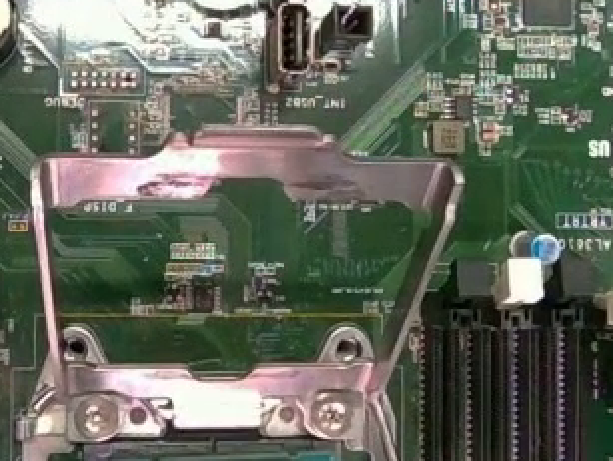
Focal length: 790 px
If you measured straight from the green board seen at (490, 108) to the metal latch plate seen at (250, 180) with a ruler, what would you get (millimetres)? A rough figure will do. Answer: 54
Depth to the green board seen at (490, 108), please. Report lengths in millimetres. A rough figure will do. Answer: 176
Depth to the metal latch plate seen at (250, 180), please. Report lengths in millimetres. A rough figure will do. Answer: 164
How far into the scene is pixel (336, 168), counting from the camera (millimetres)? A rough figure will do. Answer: 167
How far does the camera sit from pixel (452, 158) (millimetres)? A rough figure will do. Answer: 174
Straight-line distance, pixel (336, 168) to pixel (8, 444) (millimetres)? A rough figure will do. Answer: 87
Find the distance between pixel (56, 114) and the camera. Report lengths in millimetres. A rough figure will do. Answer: 156
